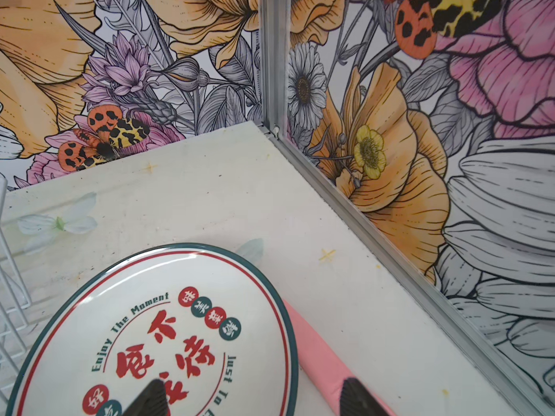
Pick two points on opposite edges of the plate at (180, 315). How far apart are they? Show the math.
True size ≈ 19.9 cm
Edges: (28, 353), (296, 353)
Size in pixels = 296 - 28 = 268 px
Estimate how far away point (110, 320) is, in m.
0.229
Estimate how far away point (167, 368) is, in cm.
20.2
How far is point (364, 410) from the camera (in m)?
0.072
